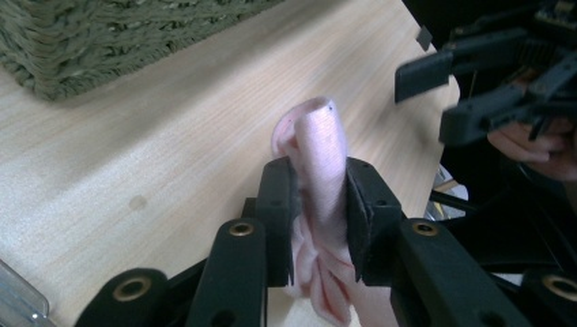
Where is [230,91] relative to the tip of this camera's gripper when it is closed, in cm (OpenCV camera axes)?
(-4.2, -4.7, 5.1)

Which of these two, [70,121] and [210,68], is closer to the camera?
[70,121]

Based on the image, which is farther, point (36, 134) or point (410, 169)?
point (410, 169)

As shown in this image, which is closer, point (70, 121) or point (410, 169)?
point (70, 121)

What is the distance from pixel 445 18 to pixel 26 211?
18.01 inches

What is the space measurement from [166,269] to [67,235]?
0.037m

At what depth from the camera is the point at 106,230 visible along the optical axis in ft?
0.360

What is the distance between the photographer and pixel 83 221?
0.107 metres

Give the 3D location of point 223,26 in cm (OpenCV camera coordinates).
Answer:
(-3.8, -8.0, 17.2)

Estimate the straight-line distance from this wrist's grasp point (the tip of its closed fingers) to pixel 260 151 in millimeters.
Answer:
58

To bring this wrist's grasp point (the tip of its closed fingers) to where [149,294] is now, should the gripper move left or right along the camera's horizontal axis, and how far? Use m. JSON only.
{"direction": "left", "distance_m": 0.037}

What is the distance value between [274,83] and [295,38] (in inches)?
2.01

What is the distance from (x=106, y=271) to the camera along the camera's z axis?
0.347ft

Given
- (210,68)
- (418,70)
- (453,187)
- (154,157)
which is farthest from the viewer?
(453,187)

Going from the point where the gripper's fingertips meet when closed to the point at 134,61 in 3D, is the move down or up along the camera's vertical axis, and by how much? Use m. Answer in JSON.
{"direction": "up", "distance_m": 0.051}

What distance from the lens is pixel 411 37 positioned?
0.347 metres

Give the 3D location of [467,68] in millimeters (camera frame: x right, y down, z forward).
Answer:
(122, -65, 201)

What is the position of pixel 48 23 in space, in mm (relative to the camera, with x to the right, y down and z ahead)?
(-65, -38, 79)

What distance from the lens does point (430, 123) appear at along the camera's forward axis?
304 millimetres

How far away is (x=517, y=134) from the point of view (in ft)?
0.692

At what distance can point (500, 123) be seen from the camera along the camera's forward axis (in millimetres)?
156

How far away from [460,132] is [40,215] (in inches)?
7.35

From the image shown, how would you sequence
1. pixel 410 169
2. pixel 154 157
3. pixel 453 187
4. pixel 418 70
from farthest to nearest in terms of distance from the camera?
pixel 453 187, pixel 410 169, pixel 418 70, pixel 154 157

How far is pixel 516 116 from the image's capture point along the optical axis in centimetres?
15.6

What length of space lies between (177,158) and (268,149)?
51 millimetres

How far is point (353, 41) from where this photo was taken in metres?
0.262

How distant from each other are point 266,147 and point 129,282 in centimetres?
11.3
